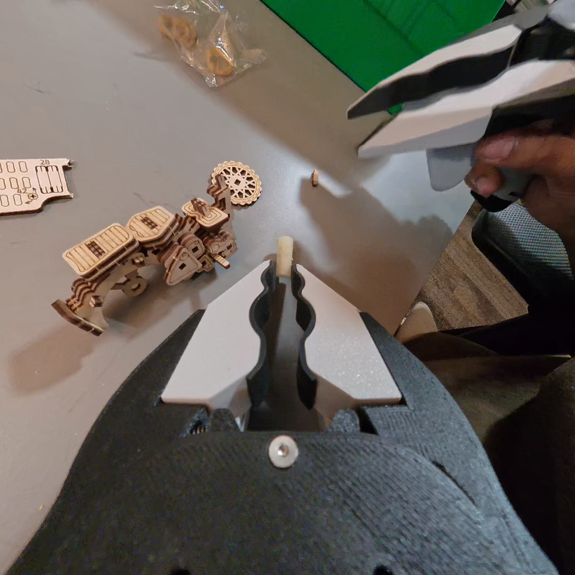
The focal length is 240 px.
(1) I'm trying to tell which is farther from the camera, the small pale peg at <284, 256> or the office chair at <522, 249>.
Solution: the office chair
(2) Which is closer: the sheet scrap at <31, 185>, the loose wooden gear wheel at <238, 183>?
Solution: the sheet scrap
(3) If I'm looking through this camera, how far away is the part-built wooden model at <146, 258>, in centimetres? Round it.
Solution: ~11 centimetres
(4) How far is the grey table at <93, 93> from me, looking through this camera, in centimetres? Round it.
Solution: ~15 centimetres
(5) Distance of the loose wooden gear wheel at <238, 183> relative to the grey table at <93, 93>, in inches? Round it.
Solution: ~4 inches
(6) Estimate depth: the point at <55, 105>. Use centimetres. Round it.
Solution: ~14 centimetres
